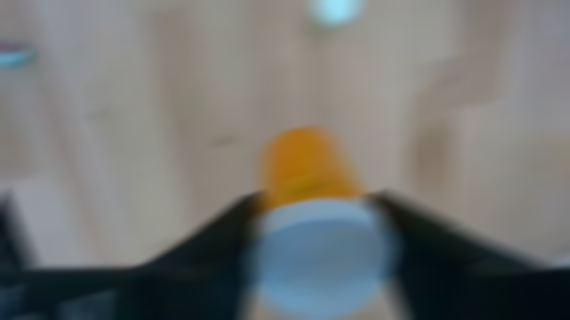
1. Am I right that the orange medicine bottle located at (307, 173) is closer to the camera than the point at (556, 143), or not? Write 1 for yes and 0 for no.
1
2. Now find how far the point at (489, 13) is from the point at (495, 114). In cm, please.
9.4
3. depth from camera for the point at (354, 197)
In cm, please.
9.0
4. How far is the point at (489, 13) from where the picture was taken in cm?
25.7
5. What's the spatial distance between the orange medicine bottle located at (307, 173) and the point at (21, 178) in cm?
34.0
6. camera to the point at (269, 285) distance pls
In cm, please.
8.6
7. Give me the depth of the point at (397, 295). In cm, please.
8.2
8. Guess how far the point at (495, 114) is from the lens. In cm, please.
28.0
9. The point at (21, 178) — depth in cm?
29.4
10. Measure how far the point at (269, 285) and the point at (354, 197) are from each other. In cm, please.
3.7
